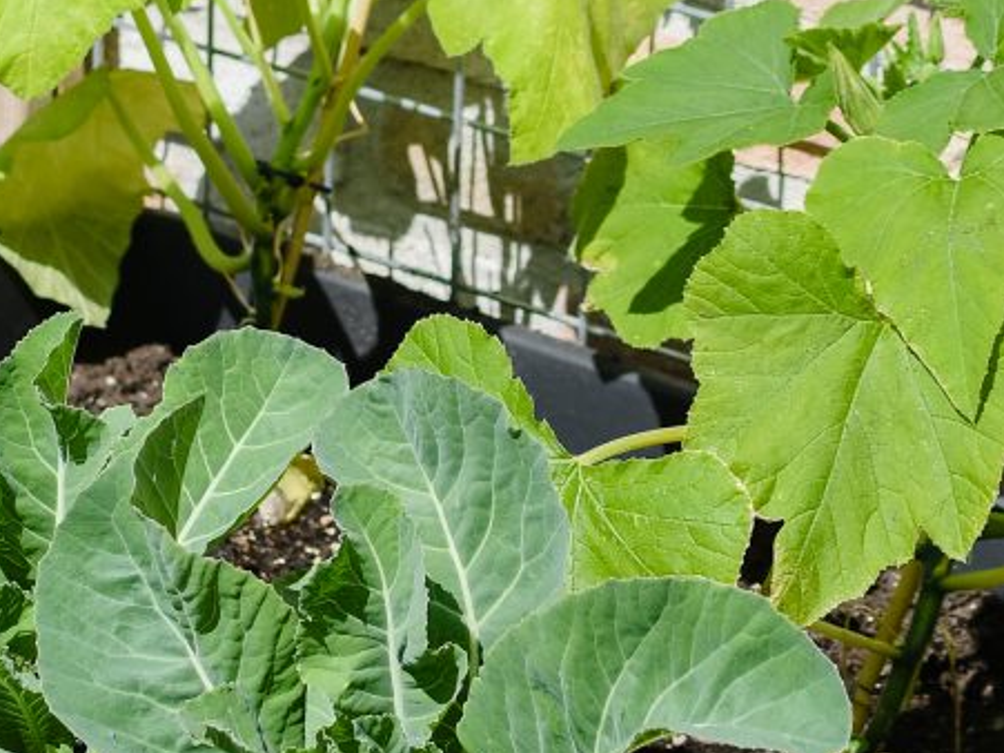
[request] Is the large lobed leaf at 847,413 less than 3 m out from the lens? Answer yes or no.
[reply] Yes
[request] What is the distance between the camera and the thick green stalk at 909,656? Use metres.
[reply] About 1.726 m
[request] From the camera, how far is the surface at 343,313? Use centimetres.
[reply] About 209.7 cm
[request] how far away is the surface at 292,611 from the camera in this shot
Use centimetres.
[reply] About 154.4 cm
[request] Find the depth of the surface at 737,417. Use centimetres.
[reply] About 161.3 cm
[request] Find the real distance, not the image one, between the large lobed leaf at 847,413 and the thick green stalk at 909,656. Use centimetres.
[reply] About 16.2 cm
